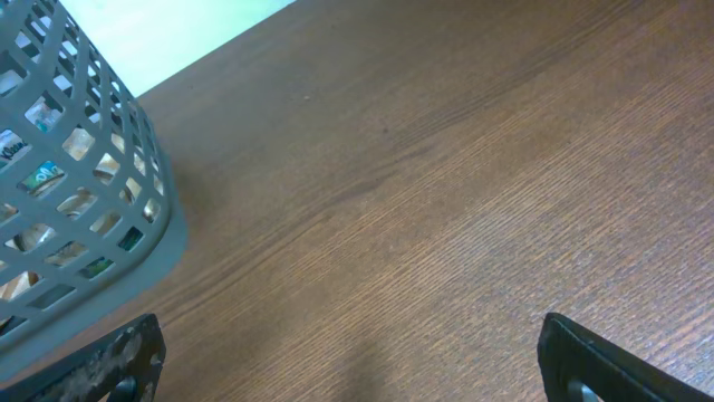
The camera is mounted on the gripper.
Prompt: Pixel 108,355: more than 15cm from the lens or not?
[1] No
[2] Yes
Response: 1

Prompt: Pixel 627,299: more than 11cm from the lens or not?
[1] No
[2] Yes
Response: 2

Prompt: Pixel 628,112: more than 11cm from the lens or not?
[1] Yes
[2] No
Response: 1

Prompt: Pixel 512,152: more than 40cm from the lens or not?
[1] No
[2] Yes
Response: 1

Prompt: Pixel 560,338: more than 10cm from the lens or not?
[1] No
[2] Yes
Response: 1

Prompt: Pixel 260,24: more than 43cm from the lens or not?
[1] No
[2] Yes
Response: 2

